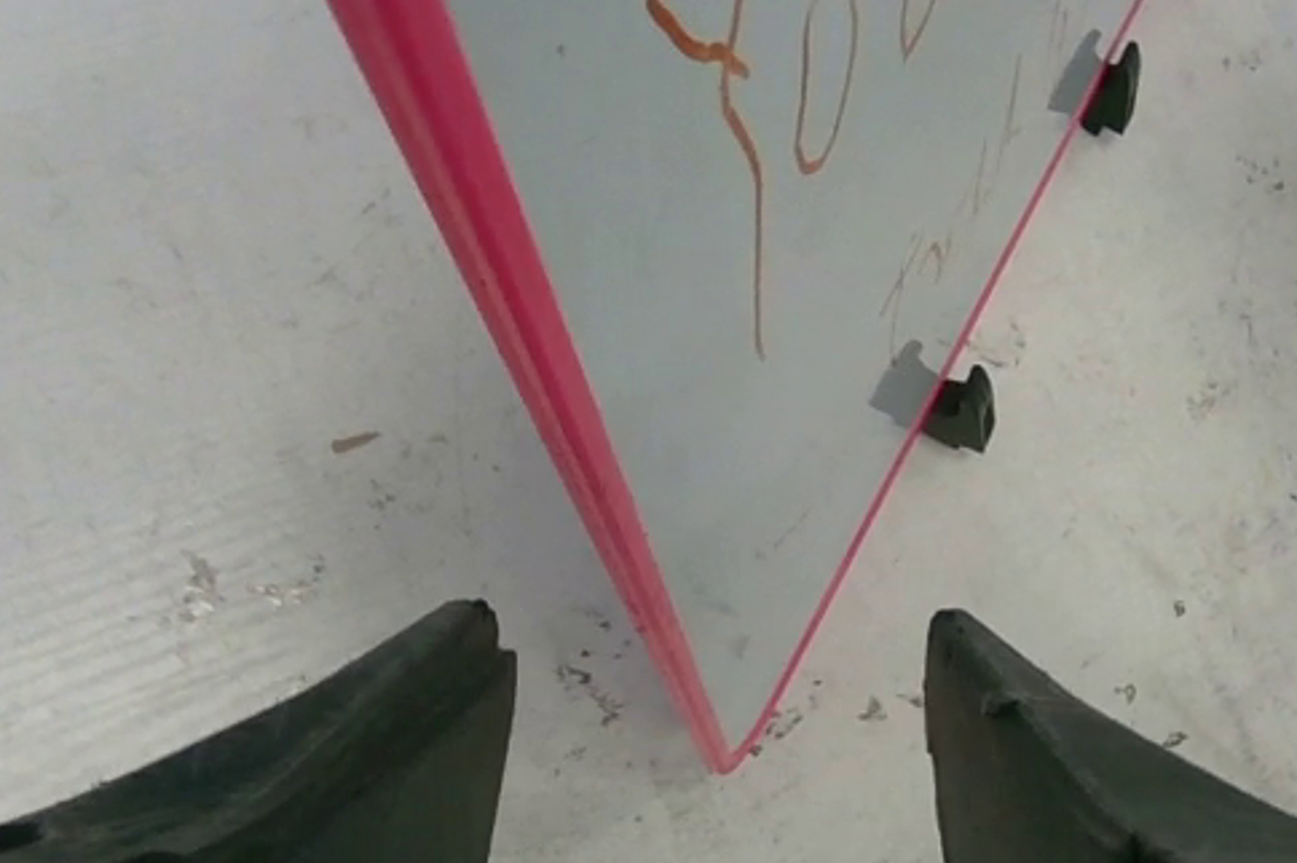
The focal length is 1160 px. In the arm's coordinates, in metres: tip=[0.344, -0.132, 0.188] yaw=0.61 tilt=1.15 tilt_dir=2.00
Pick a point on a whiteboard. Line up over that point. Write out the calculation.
Whiteboard: pixel (775, 28)
Going straight down, the gripper lands at: (638, 651)
Offset right in the picture ≈ -0.007 m (measured parallel to the ground, though from here the point appears right of the landing spot)
Offset up in the picture ≈ 0.060 m
Picture right, in the arm's axes = (cos(yaw), sin(yaw)) = (cos(0.61), sin(0.61)) = (0.820, 0.573)
Picture up, in the arm's axes = (-sin(yaw), cos(yaw)) = (-0.573, 0.820)
Move = offset right · picture right + offset up · picture up = -0.007 · (0.820, 0.573) + 0.060 · (-0.573, 0.820) = (-0.040, 0.045) m
Target = tip + move = (0.344, -0.132) + (-0.040, 0.045) = (0.304, -0.087) m
Length of the move = √((-0.040)² + 0.045²) = 0.060 m
Lined up before moving (within 0.02 m)? 0.060 ≥ 0.02, so no
